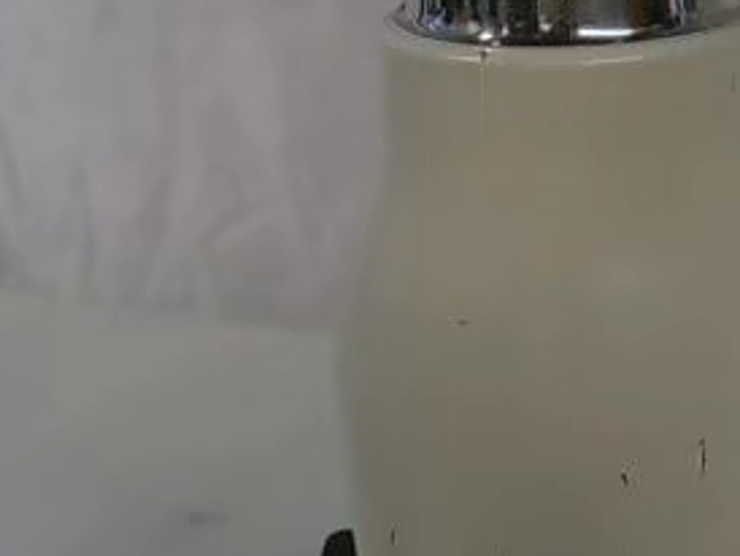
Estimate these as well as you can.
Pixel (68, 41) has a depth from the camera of 640mm.
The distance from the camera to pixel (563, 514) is 123mm.
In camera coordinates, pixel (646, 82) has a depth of 109mm.
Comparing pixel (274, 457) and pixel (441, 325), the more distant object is pixel (274, 457).
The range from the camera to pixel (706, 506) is 123mm.
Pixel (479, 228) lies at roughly 117mm from the camera.
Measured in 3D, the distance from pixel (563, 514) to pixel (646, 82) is 50mm.
